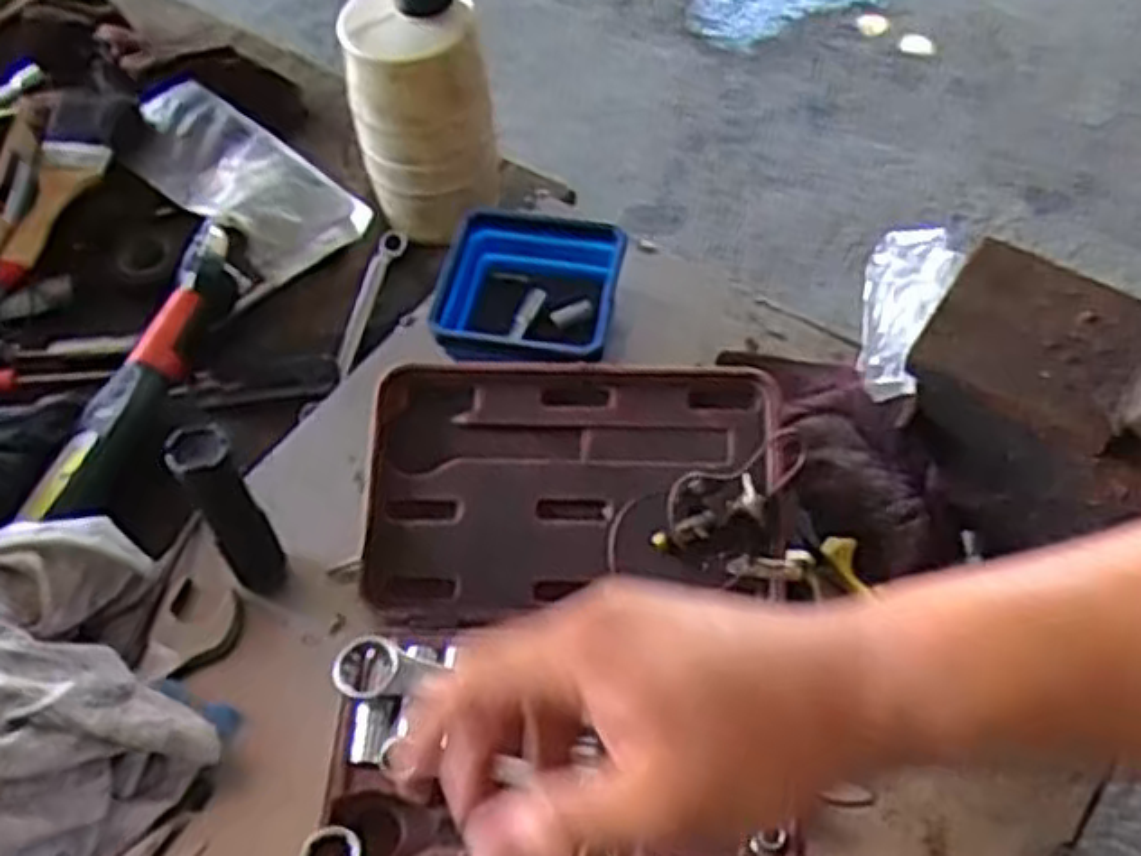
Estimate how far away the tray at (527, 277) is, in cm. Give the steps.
Opposite edges: (435, 288), (617, 288)
Real size ≈ 12.1 cm
Size in the image = 617 − 435 = 182 px
Focal length ≈ 1130 px
Distance from the camera = focal length × real size ÷ size in the image = 1130 × 12.1 ÷ 182 = 75.1 cm
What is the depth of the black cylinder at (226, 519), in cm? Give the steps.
Opposite edges: (183, 426), (278, 592)
Real size ≈ 10.3 cm
Size in the image = √((278 − 183)² + (592 − 426)²) = 191 px
Distance from the camera = focal length × real size ÷ size in the image = 1130 × 10.3 ÷ 191 = 60.9 cm
